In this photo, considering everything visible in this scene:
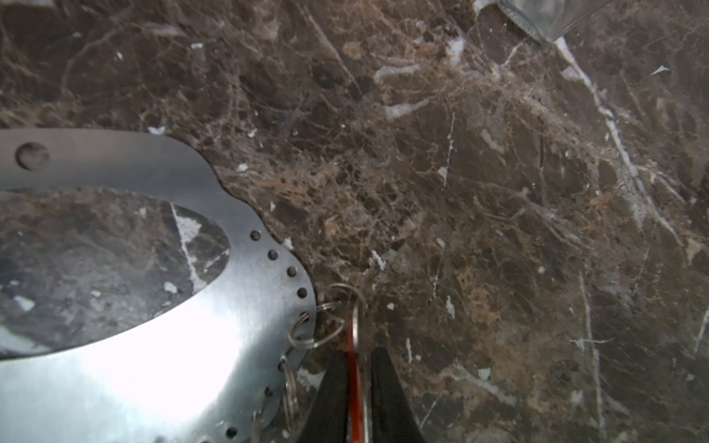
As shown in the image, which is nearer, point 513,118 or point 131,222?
point 131,222

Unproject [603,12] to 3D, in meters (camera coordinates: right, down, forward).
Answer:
(0.150, -0.118, 0.151)

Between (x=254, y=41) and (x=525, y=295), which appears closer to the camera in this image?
(x=254, y=41)

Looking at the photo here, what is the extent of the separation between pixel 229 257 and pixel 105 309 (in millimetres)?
42

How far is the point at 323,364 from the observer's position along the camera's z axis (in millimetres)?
109

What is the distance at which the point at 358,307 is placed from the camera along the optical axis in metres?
0.11

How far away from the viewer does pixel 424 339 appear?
0.12m

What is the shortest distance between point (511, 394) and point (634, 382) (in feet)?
0.29

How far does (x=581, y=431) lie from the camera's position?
0.457 ft

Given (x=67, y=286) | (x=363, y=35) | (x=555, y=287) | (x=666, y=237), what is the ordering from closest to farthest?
(x=67, y=286)
(x=363, y=35)
(x=555, y=287)
(x=666, y=237)

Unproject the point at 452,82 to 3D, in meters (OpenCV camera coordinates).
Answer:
(0.048, -0.064, 0.127)

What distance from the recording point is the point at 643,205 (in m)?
0.15

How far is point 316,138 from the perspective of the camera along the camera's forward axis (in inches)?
4.37

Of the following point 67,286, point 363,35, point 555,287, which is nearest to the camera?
point 67,286

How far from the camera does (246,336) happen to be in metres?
0.10

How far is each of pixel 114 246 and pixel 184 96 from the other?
0.06m

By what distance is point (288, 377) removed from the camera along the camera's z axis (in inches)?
4.17

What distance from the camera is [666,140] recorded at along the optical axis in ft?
0.53

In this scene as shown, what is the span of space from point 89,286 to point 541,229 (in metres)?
0.20

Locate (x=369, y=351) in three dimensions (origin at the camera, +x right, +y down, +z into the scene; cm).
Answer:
(0.7, 5.3, 11.4)

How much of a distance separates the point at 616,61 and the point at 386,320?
0.656 ft

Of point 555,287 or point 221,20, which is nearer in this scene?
point 221,20

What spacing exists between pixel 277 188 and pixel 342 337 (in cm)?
6.4
